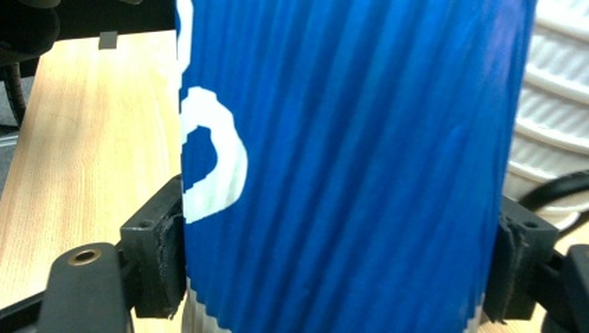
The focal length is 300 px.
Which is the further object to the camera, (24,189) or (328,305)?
(24,189)

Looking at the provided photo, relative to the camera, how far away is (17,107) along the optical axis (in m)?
0.27

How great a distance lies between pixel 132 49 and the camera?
380 mm

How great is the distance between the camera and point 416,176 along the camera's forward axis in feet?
0.15

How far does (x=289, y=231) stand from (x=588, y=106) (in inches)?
3.69

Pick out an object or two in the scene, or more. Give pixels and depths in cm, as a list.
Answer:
- ribbed blue cup (347,160): 4.8 cm

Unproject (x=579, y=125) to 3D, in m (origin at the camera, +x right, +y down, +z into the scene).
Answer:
(0.084, -0.012, 0.088)

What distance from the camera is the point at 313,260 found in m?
0.05

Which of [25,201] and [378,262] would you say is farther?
[25,201]

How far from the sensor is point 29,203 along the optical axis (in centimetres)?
21.3

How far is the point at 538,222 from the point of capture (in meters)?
0.06

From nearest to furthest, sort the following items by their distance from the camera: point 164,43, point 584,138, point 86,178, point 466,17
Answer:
point 466,17, point 584,138, point 86,178, point 164,43

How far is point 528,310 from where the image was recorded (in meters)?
0.07

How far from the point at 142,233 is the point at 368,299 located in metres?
0.05

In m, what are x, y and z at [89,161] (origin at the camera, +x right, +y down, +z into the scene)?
(-0.167, -0.004, 0.245)

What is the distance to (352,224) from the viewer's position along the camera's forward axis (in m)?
0.05

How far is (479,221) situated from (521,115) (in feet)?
0.21

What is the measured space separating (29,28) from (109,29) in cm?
24.9
